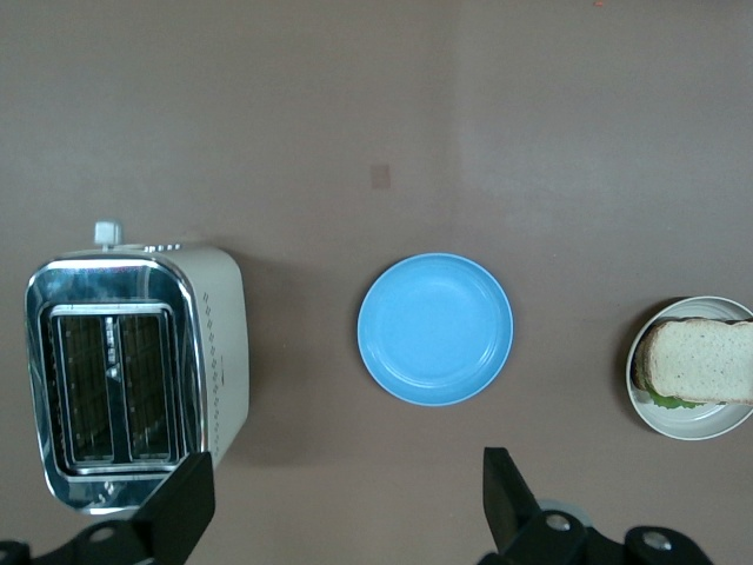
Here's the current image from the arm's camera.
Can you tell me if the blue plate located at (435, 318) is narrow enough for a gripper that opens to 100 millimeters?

No

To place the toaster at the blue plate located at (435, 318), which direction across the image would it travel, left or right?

Right

